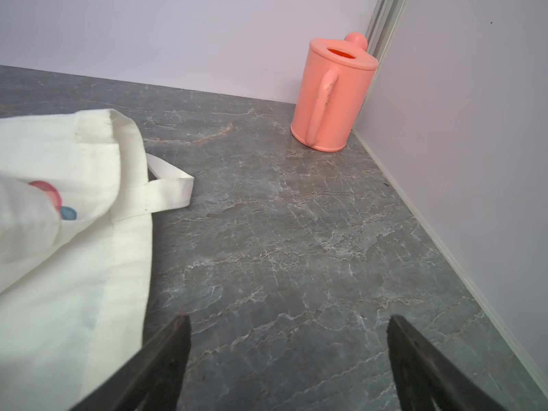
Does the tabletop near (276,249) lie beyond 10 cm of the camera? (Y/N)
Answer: Y.
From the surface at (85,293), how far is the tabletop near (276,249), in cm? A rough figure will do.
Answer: Around 14 cm, point to point.
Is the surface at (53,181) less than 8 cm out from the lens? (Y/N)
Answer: N.
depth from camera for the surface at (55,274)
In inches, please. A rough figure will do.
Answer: The surface at (55,274) sits about 7 in away.
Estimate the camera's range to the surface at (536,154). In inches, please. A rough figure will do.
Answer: 9 in or so.
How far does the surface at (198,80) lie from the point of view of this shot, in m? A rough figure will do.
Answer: 0.42 m or so.
